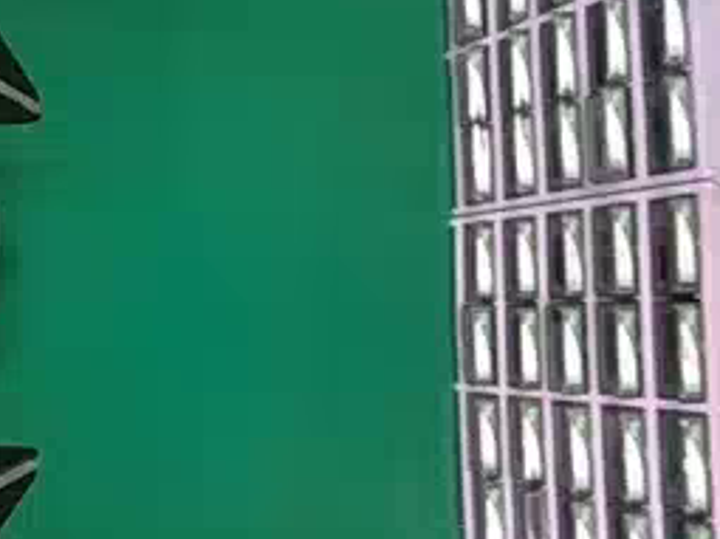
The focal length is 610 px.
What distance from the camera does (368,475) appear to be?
50.3cm

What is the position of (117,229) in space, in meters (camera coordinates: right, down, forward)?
(-0.149, -0.024, 0.362)

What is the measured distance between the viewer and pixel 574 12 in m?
0.539

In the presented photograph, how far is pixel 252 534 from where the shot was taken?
414 mm

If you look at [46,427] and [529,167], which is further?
[529,167]

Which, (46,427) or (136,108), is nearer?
(46,427)

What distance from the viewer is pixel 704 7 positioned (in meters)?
0.498

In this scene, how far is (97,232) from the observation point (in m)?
0.352

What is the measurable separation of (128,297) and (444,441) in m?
0.342

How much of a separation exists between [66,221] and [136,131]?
0.076m

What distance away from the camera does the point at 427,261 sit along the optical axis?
22.89 inches

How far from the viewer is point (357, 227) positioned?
20.32 inches

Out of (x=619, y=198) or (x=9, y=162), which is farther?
(x=619, y=198)

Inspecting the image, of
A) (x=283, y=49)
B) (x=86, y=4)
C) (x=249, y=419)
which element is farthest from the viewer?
(x=283, y=49)

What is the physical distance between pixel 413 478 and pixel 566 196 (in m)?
0.278

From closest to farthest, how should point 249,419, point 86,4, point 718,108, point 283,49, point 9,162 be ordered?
point 9,162 → point 86,4 → point 249,419 → point 283,49 → point 718,108

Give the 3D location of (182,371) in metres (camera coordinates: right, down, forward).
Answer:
(-0.116, 0.066, 0.385)

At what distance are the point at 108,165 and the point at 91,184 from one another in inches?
0.67

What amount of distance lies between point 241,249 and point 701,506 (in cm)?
38.1

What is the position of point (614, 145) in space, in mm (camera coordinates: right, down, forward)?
(199, -98, 503)

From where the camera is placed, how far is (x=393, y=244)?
0.548m

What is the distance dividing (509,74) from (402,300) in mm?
235

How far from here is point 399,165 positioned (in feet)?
1.843
